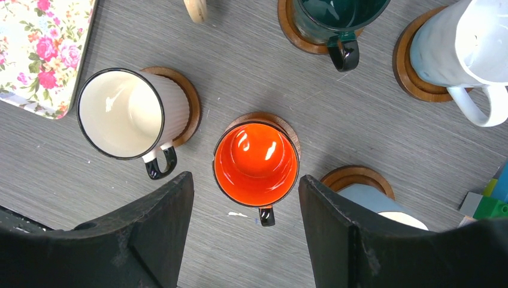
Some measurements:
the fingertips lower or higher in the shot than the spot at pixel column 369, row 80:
lower
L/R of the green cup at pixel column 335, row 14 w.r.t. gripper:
right
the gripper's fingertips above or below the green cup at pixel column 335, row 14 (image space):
below
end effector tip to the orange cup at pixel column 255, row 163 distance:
19.4 centimetres
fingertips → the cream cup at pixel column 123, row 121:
20.2 centimetres
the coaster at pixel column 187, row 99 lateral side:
left
